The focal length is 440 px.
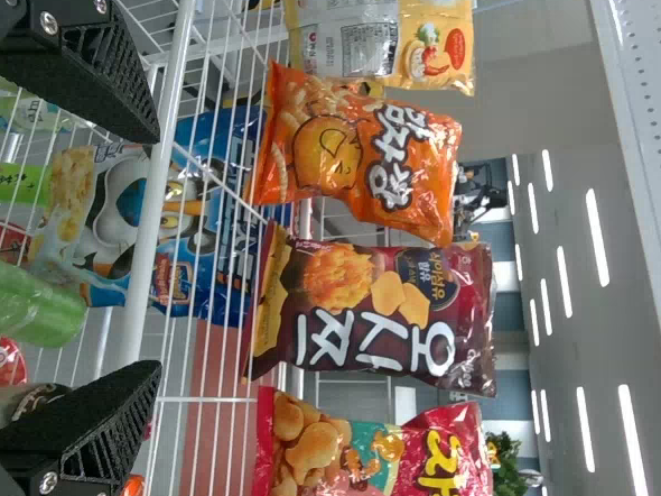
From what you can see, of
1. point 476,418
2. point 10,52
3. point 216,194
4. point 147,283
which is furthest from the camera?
point 216,194

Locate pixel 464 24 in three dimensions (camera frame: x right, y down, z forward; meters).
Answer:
(0.158, -0.265, 0.517)

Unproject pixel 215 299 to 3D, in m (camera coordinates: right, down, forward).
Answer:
(-0.117, 0.052, 0.452)

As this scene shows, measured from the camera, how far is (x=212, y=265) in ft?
1.517

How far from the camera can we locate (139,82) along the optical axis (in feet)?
0.472

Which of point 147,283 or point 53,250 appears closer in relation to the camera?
point 147,283

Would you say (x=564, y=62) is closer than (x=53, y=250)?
No

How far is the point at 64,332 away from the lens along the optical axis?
1.483ft

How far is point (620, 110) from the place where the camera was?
435 millimetres

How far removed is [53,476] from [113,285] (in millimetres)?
400

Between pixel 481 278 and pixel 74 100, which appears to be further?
pixel 481 278

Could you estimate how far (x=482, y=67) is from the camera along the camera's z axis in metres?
1.765

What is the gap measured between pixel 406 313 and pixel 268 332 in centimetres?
12.4

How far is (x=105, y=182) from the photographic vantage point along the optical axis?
0.488 m

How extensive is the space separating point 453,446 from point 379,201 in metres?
0.236

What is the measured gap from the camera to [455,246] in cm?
45.6

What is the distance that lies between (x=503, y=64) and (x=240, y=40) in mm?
1417

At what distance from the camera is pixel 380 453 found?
0.355 m

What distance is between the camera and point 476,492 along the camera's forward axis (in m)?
0.377

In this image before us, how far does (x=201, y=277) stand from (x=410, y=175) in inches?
9.37

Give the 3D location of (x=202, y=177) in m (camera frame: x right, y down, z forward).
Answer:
(-0.144, -0.079, 0.499)

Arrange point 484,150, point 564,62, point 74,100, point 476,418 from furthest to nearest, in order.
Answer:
point 484,150 → point 564,62 → point 476,418 → point 74,100

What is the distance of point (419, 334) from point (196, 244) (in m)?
0.249
